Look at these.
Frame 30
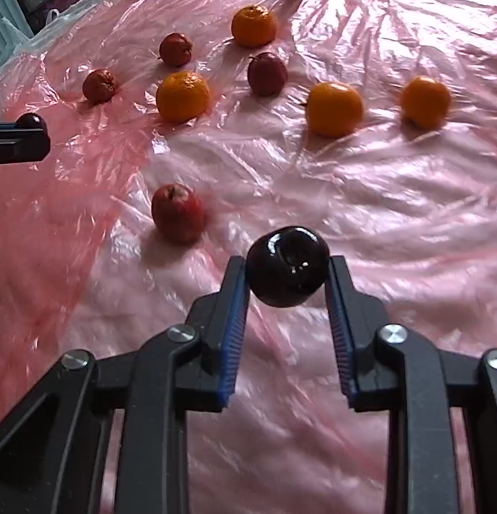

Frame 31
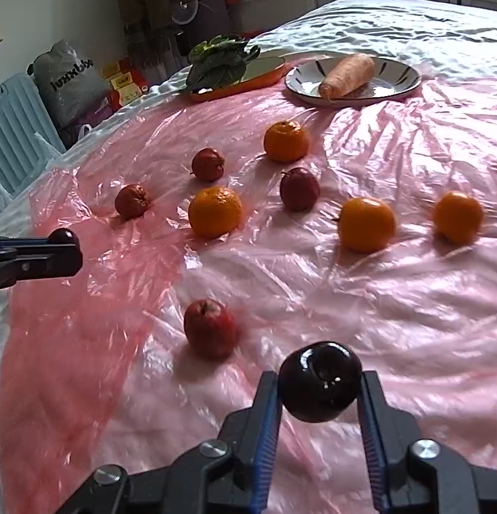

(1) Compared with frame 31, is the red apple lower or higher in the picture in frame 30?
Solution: higher
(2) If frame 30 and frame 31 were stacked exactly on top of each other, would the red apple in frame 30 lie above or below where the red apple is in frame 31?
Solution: above
